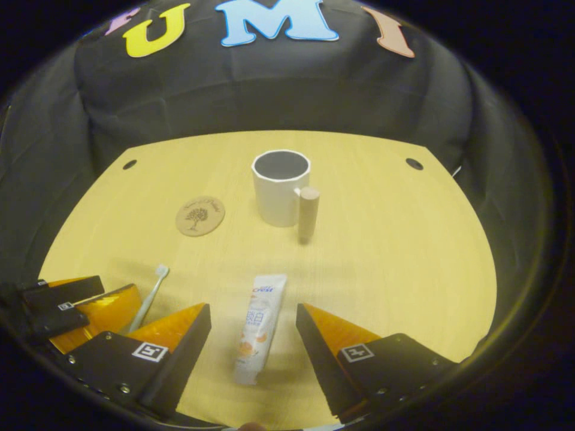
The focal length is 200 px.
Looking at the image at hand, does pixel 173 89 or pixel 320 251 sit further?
pixel 173 89

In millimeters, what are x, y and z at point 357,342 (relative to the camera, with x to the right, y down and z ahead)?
(44, 80, 82)

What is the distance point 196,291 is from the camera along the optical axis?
219 mm

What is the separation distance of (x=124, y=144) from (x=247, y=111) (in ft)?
2.07

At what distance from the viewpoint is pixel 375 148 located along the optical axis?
473mm

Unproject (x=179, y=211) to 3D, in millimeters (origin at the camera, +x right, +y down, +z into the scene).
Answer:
(-195, -9, 311)

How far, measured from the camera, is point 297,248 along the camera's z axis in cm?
26.9

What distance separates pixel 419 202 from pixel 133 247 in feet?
1.84

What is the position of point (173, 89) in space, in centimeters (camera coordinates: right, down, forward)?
(-36.8, -51.5, 44.3)

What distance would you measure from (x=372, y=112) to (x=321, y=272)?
22.23 inches

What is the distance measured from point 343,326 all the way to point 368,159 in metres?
0.44

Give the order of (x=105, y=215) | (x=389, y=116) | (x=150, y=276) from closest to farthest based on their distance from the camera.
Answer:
(x=150, y=276) < (x=105, y=215) < (x=389, y=116)

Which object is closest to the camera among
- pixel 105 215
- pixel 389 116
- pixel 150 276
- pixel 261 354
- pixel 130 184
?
pixel 261 354

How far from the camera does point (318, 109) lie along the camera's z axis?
510 mm

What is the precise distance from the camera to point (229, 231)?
28.9 centimetres

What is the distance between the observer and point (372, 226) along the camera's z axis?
0.29 metres

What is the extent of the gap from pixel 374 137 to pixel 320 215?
42.5 centimetres

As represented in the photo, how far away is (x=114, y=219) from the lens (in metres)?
0.29

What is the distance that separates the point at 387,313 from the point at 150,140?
0.96 meters

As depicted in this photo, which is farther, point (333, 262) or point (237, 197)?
point (237, 197)

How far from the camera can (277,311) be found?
188 millimetres

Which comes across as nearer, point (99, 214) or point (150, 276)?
point (150, 276)

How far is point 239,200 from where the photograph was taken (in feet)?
1.10
